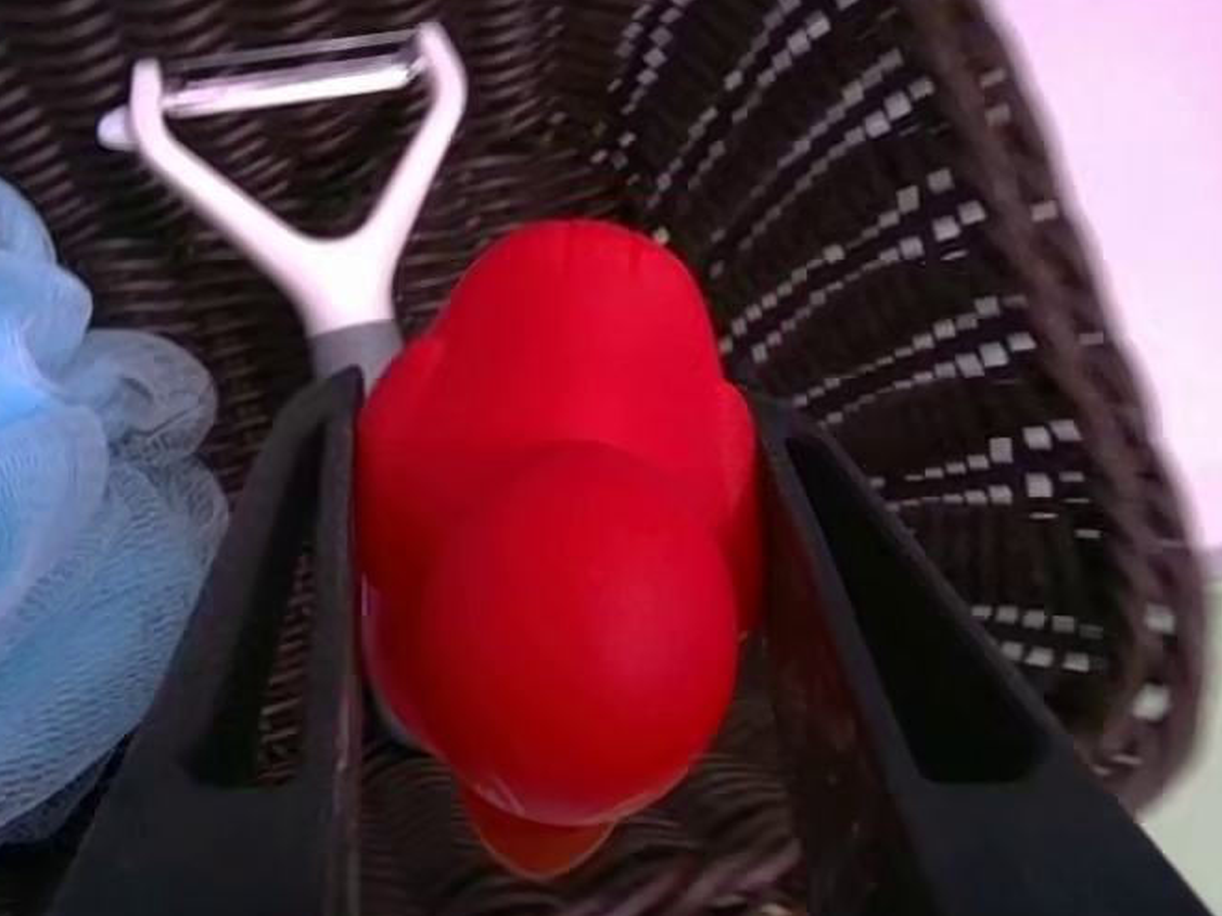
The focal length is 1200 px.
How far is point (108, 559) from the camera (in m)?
0.182
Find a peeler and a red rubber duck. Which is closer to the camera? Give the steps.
Peeler: pixel (330, 273), depth ≈ 23.1 cm
Red rubber duck: pixel (562, 547), depth ≈ 9.1 cm
Comparison: 9.1 < 23.1
Closer: red rubber duck
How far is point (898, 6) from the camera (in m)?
0.201
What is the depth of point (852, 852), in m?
0.084
